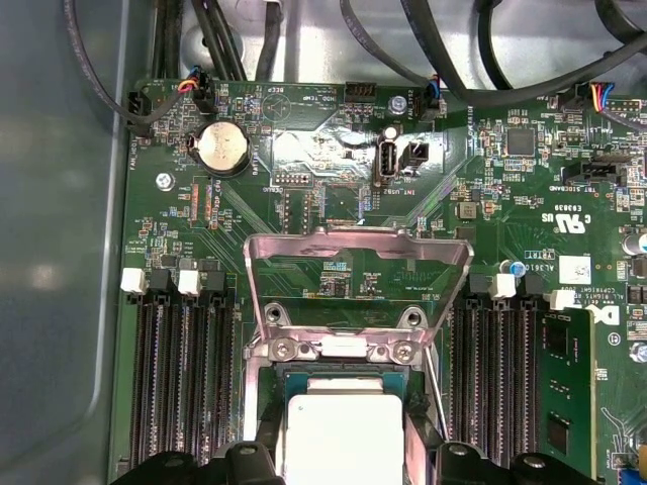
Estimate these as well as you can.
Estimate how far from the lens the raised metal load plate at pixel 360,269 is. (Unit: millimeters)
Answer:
around 162 mm
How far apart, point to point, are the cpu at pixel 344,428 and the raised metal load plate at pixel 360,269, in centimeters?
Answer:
around 6.0 cm
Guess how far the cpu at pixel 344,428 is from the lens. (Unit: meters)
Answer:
around 0.144 m
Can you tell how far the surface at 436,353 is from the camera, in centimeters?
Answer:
around 15.9 cm
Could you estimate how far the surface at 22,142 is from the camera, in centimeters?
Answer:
around 10.9 cm
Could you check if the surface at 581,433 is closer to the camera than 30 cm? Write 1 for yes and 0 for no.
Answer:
1
